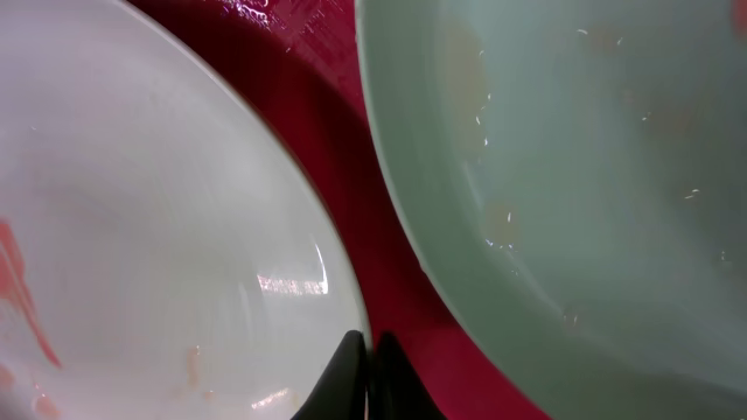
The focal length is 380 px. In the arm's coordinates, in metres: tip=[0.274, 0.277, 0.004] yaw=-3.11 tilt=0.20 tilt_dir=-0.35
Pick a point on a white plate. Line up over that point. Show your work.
White plate: at (180, 320)
Spot straight below the gripper: (376, 321)
Error right in the picture ≈ -0.063 m
Error up in the picture ≈ -0.009 m
Picture right, in the arm's axes = (cos(yaw), sin(yaw)) = (cos(-3.11), sin(-3.11)) = (-1.000, -0.032)
Picture up, in the arm's axes = (-sin(yaw), cos(yaw)) = (0.032, -1.000)
Move = error right * picture right + error up * picture up = -0.063 * (-1.000, -0.032) + (-0.009) * (0.032, -1.000) = (0.063, 0.011) m
Goal = tip + move = (0.274, 0.277) + (0.063, 0.011) = (0.337, 0.288) m
Distance to move = sqrt(0.063^2 + 0.011^2) = 0.064 m
Lined up to begin with (within 0.02 m)? 0.064 >= 0.02, so no
